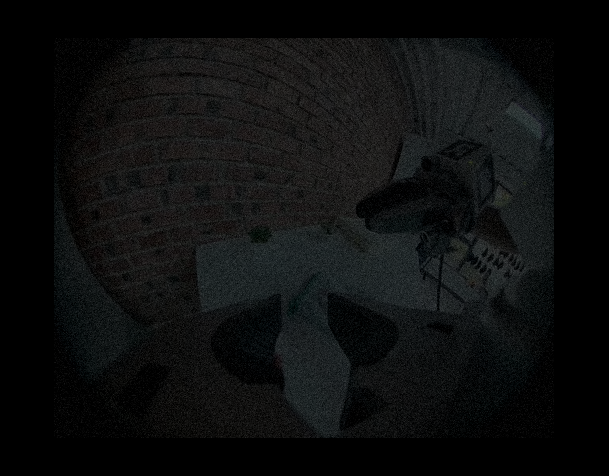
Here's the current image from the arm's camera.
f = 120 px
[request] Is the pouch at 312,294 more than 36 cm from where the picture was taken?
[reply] no
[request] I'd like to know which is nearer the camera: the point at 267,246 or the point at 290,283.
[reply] the point at 290,283
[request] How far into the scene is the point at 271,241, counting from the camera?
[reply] Its depth is about 43.7 cm.
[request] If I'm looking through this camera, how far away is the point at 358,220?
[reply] Maybe 79.0 cm.
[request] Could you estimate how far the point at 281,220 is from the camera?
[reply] It's about 50.7 cm away.
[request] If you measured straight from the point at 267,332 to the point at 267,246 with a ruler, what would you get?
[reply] Around 29.4 cm.
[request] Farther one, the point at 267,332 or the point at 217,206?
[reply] That would be the point at 217,206.
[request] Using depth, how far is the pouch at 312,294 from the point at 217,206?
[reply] They're about 36.5 cm apart.
